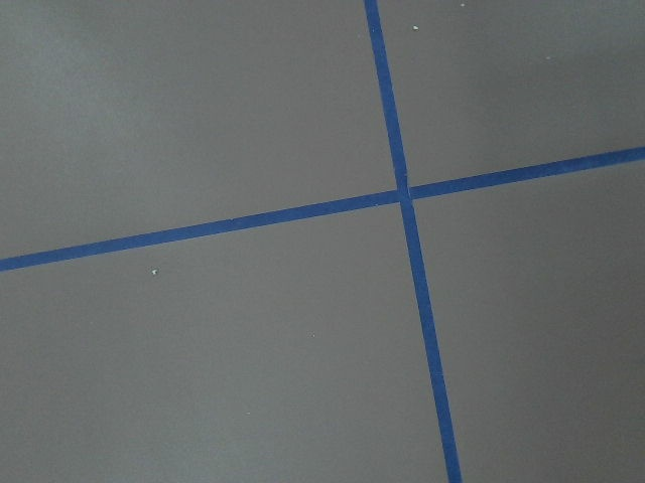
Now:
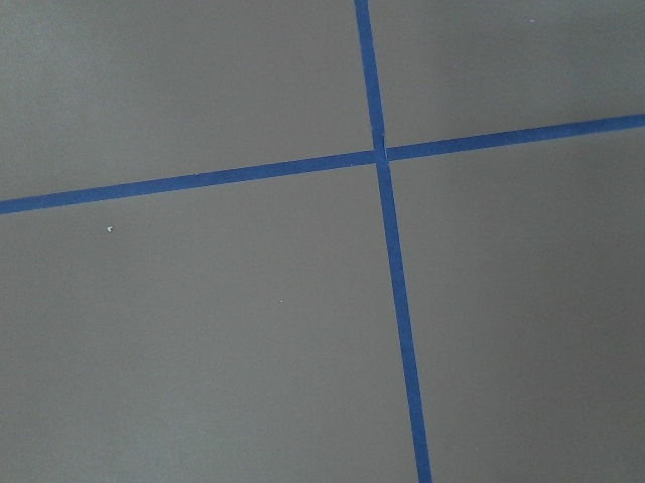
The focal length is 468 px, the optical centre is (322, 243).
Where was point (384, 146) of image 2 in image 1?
[407, 186]
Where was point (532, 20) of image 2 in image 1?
[549, 57]
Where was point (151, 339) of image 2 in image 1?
[194, 374]
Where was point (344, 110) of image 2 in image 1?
[367, 153]
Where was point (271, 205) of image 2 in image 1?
[301, 246]
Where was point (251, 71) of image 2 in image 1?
[279, 121]
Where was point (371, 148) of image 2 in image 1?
[394, 188]
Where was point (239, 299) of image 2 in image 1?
[274, 335]
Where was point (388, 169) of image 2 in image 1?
[412, 207]
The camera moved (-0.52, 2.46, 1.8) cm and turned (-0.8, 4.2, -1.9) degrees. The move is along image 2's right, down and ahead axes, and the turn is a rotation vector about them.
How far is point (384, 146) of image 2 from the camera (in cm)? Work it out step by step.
In image 1: (407, 186)
Lens distortion: small
Without the rotation = (407, 186) rotated by (0.8, -4.2, 1.9) degrees = (374, 182)
Shift in y = 182 - 146 = 36 px
Pixels from centre = 182 - 243 = -61 px
Depth = (focal length * move down - pixels from centre * move ahead) / shift = (468 * 2.46 - (-61) * 1.8) / 36 = (1151.28 - (-109.8)) / 36 = 1261.08 / 36 = 35.0 cm
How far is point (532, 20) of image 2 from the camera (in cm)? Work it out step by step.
In image 1: (549, 57)
Lens distortion: small
Without the rotation = (549, 57) rotated by (0.8, -4.2, 1.9) degrees = (515, 62)
Shift in y = 62 - 20 = 42 px
Pixels from centre = 62 - 243 = -181 px
Depth = (focal length * move down - pixels from centre * move ahead) / shift = (468 * 2.46 - (-181) * 1.8) / 42 = (1151.28 - (-325.8)) / 42 = 1477.08 / 42 = 35.2 cm
